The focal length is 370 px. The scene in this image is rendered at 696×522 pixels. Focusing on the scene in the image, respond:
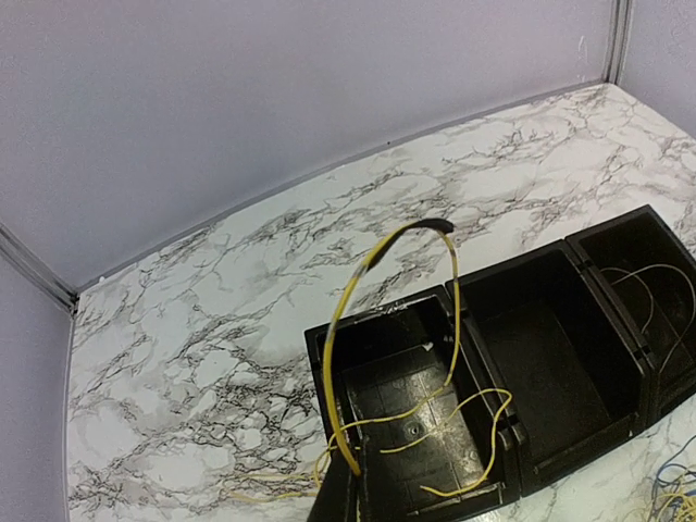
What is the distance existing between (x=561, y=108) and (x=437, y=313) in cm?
50.0

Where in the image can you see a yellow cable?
(375, 257)

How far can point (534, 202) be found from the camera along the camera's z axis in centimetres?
42.4

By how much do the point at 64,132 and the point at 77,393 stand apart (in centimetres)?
36.5

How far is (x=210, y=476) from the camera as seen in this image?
0.307 metres

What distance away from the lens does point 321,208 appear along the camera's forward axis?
49.8 cm

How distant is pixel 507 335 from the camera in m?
0.330

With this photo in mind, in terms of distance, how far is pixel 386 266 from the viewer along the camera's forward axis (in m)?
0.414

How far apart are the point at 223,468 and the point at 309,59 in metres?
0.498

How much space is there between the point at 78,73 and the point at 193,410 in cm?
43.7

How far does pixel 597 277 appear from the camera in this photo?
0.852 feet

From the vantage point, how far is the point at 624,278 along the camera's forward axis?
0.327 meters

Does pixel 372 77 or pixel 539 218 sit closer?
pixel 539 218

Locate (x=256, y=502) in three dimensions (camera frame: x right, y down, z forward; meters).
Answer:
(-0.092, 0.218, 0.285)

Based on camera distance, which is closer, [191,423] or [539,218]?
[191,423]

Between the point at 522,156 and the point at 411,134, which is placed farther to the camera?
the point at 411,134

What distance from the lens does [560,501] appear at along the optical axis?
230 millimetres

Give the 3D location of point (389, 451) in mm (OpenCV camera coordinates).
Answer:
(30, 160, 293)
